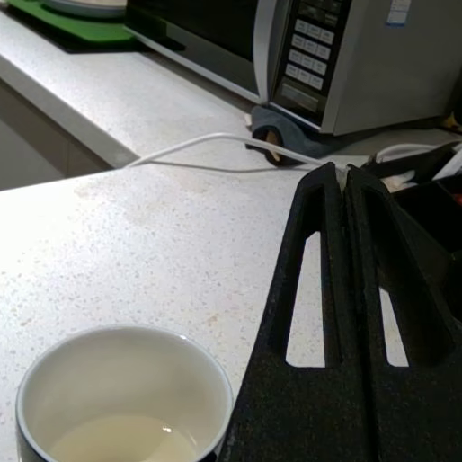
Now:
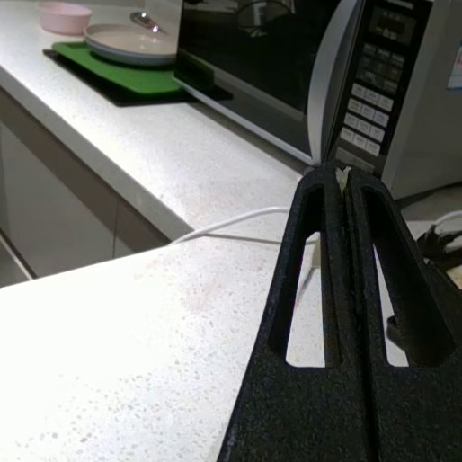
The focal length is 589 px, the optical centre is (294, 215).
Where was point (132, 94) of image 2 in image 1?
[83, 42]
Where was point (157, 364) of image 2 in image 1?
[99, 265]
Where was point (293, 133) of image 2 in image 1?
[241, 74]
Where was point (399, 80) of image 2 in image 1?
[339, 13]
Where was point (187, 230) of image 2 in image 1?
[133, 158]
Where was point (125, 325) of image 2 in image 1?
[68, 234]
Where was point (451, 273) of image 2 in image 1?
[382, 182]
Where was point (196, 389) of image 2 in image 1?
[136, 286]
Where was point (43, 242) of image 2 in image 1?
out of view
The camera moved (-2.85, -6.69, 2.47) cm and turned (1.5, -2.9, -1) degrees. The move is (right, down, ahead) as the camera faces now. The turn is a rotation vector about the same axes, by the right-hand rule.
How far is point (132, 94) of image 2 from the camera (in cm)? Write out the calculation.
In image 1: (83, 42)
Lens distortion: small
Without the rotation = (83, 42) rotated by (-1.5, 2.9, 1) degrees = (120, 58)
Disparity in y = 58 - 94 = -36 px
Pixels from centre = 58 - 215 = -157 px
Depth = (focal length × move down - pixels from centre × move ahead) / disparity = (589 × (-6.69) - (-157) × 2.47) / (-36) = (-3940.41 - (-387.79)) / (-36) = -3552.62 / (-36) = 98.7 cm
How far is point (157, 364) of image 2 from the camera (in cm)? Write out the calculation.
In image 1: (99, 265)
Lens distortion: small
Without the rotation = (99, 265) rotated by (-1.5, 2.9, 1) degrees = (130, 277)
Disparity in y = 277 - 364 = -87 px
Pixels from centre = 277 - 215 = 62 px
Depth = (focal length × move down - pixels from centre × move ahead) / disparity = (589 × (-6.69) - 62 × 2.47) / (-87) = (-3940.41 - 153.14) / (-87) = -4093.55 / (-87) = 47.1 cm
